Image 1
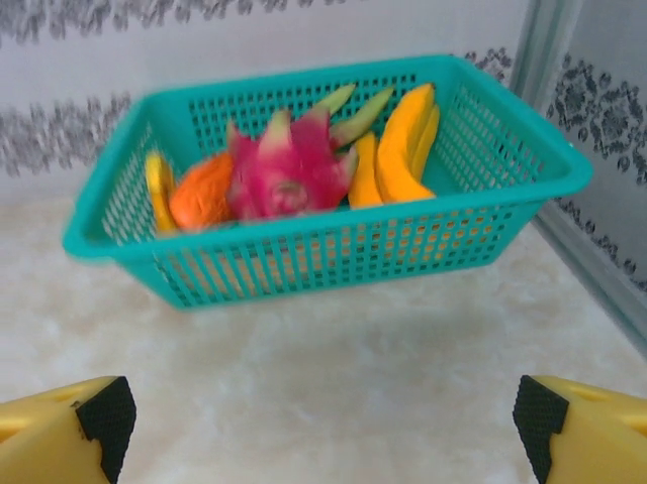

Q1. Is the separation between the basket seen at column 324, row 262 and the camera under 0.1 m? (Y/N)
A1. N

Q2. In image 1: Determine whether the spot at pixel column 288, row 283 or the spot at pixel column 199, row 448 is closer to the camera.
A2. The spot at pixel column 199, row 448

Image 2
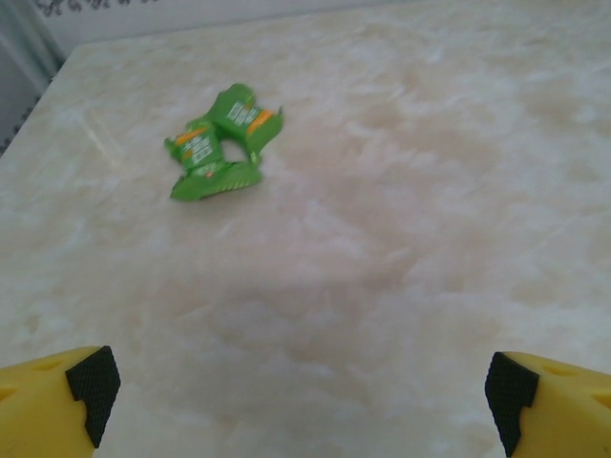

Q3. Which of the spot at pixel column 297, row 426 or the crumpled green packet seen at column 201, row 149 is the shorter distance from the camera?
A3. The spot at pixel column 297, row 426

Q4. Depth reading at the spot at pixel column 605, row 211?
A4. 0.233 m

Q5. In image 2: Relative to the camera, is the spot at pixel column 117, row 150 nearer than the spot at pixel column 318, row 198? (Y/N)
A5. N

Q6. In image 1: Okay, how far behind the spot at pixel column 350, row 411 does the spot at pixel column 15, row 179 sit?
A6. 0.203 m

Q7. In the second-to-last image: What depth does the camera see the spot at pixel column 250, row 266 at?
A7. 0.280 m

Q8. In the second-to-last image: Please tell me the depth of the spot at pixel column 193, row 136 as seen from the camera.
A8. 0.436 m

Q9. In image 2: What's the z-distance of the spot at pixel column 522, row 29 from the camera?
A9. 0.365 m

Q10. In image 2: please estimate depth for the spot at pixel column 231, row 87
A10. 0.345 m

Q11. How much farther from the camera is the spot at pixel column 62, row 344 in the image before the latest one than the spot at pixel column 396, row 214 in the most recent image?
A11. 0.065 m

